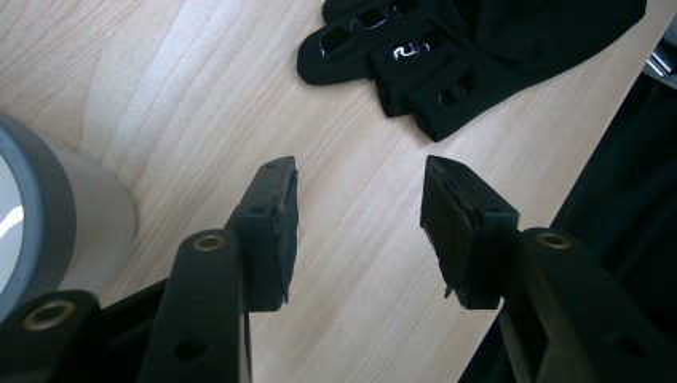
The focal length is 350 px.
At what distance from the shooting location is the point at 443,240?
0.313 ft

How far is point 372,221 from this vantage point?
0.195 m

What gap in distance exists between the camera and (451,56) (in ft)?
0.638

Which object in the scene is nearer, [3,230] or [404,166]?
[3,230]

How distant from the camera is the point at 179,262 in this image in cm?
6.9

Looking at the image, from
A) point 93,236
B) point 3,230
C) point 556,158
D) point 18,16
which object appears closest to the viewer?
point 3,230

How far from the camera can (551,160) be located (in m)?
0.219

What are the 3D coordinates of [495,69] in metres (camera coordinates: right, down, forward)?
(0.091, -0.071, 0.199)

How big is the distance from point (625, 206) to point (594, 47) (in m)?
0.114

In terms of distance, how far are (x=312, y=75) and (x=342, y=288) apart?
0.378 ft

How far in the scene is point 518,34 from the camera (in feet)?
0.667

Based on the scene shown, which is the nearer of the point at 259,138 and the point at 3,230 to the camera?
the point at 3,230

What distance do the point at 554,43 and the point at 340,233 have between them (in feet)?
0.568

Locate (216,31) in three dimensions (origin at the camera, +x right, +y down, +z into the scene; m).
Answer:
(-0.065, -0.086, 0.184)

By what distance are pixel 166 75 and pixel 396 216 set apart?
14.4 cm

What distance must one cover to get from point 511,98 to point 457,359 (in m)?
0.162

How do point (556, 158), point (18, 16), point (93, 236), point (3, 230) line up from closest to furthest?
point (3, 230), point (93, 236), point (18, 16), point (556, 158)

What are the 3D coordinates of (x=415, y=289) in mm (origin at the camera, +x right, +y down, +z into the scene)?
(44, 56, 198)

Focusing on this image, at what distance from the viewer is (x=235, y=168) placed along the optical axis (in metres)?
0.182

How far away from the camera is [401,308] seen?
0.195 meters

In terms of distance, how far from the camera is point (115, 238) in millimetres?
145

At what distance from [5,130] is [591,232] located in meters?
0.308

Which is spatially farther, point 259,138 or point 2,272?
point 259,138
